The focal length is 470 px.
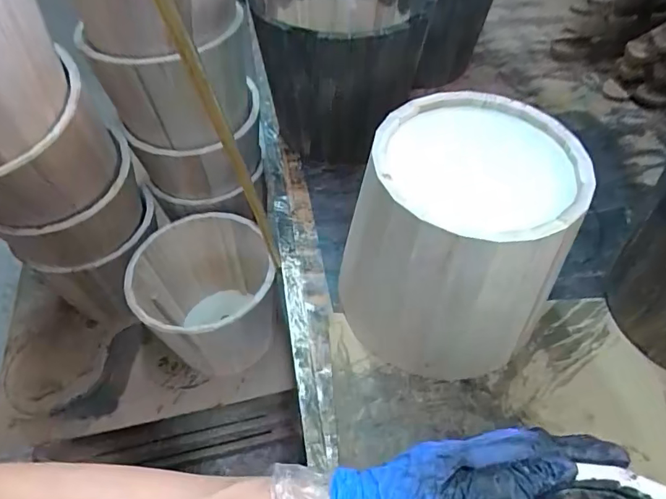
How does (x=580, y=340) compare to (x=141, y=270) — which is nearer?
(x=580, y=340)

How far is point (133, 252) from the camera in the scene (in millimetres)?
712

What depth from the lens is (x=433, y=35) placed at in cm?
60.5

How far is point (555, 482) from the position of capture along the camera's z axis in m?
0.230

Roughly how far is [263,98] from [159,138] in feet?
0.577

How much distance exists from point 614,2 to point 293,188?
1.819 ft

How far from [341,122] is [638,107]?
449 mm

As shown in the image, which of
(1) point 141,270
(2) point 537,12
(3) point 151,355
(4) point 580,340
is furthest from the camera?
(2) point 537,12

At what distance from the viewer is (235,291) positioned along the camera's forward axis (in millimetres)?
915

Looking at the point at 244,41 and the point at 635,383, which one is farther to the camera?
the point at 244,41

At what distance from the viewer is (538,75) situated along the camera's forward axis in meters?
0.760

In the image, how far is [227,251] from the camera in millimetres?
845

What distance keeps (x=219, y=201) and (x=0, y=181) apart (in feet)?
1.088

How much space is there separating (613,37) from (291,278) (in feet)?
2.123

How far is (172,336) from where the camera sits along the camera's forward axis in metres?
0.683

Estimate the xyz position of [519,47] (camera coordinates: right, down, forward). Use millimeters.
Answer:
(324, -351, 818)

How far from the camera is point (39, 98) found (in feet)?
1.679

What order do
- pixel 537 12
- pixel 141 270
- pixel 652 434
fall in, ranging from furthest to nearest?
pixel 537 12
pixel 141 270
pixel 652 434

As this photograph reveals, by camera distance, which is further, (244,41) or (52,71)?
(244,41)

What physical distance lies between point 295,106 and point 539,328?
455 mm

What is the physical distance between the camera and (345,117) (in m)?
0.678

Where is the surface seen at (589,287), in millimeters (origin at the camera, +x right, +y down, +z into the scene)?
(300, 44, 550)

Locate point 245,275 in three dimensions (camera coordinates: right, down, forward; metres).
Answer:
(-0.164, 0.049, 0.886)
